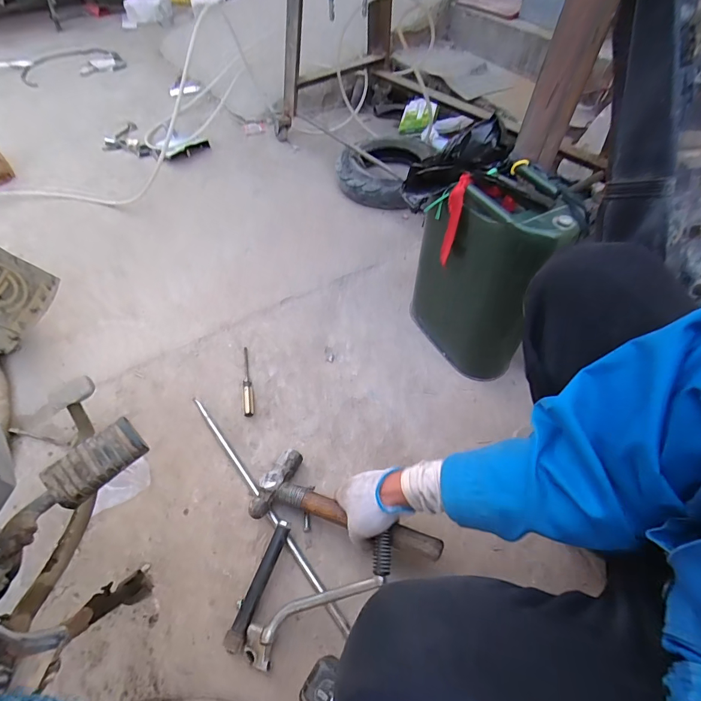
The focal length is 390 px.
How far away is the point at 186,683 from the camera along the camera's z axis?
0.54m

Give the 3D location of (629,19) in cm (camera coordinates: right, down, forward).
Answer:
(52.0, -61.8, 72.8)

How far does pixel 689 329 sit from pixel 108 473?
1.752ft

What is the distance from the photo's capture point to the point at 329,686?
473 mm

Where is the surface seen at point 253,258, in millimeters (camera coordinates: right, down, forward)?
(-261, -246, 1045)

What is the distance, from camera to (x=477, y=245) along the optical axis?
611 mm

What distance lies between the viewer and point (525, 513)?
38.8cm

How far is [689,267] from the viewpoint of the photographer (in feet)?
2.57

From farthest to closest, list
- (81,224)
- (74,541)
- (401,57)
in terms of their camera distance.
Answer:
1. (401,57)
2. (81,224)
3. (74,541)

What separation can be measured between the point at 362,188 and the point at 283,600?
1062 mm

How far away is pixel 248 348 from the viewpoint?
2.846ft

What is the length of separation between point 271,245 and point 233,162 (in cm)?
55.1

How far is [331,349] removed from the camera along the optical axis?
2.850ft

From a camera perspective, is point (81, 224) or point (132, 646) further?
point (81, 224)

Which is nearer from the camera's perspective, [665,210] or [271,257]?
[665,210]

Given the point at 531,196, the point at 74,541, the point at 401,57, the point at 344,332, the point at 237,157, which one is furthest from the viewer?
the point at 401,57

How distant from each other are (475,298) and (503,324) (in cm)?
6.6

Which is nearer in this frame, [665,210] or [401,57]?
[665,210]

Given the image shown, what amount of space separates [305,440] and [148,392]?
1.153 ft

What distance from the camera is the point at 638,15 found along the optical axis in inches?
27.66

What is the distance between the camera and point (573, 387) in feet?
1.20

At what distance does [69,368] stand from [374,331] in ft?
2.22

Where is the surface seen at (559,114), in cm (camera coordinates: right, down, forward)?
(39.7, -44.8, 73.9)
